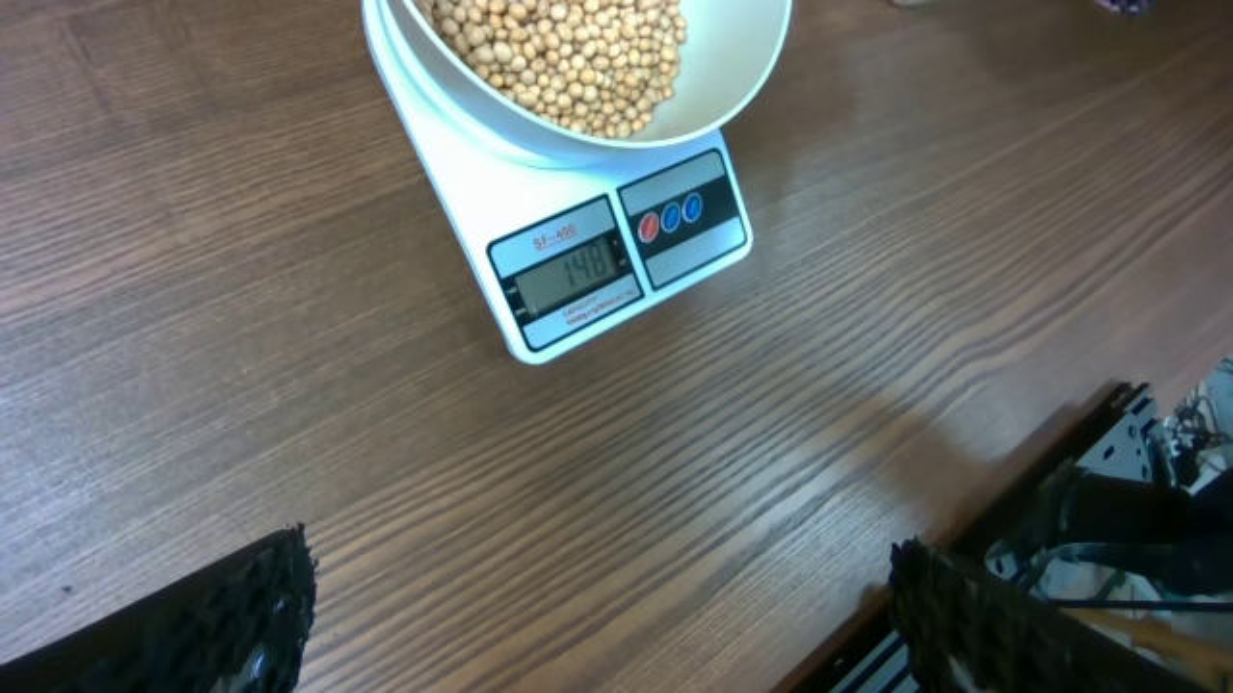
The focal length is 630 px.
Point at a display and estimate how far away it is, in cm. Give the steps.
Position in the image: (575, 270)
Opposite edges: (522, 299), (611, 254)
Apparent size = sqrt((611 - 522)^2 + (299 - 254)^2) = 100 px
Real size ≈ 5.0 cm
Depth = focal length * real size / apparent size = 630 * 5.0 / 100 = 31.5 cm
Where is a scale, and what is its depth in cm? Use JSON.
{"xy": [592, 237], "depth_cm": 30.3}
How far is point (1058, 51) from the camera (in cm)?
49.8
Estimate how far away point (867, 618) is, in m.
0.401
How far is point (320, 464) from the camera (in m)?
0.270
